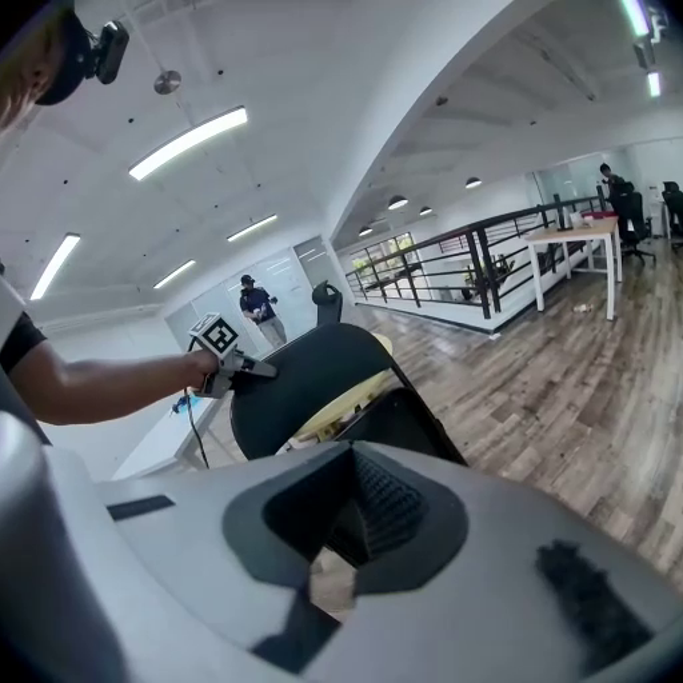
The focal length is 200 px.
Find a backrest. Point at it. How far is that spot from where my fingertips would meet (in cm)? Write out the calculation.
Where the fingertips would meet: at (343, 435), depth: about 10.7 cm
Backrest: at (330, 359), depth: about 53.3 cm
Forward = object depth - fingertip depth = 53.3 - 10.7 = 42.6 cm
Right of the fingertips: about -6.3 cm
Down from the fingertips: about -0.4 cm
Total distance = sqrt(forward^2 + right^2 + down^2) = sqrt(42.6^2 + (-6.3)^2 + (-0.4)^2) = 43.1 cm
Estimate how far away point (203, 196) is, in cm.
291.3
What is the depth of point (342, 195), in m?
3.269
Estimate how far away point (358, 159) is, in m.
2.182
